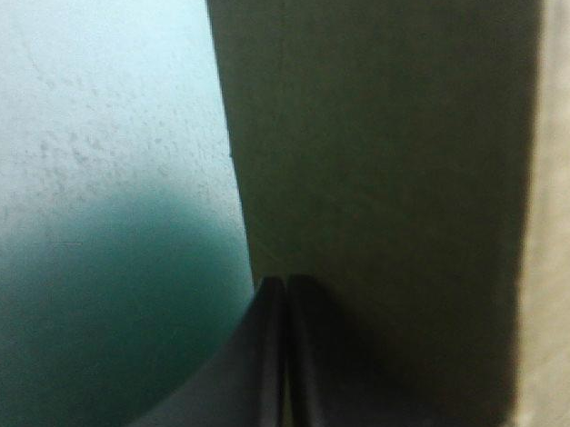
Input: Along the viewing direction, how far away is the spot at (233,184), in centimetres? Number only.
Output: 38.4
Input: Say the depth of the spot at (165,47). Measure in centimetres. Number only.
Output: 38.0
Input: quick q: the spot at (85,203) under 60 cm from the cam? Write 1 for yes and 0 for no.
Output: 1
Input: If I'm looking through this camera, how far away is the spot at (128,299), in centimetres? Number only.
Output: 28.5
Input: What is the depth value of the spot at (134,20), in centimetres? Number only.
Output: 36.6
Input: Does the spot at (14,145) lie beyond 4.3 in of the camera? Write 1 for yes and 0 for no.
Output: 1
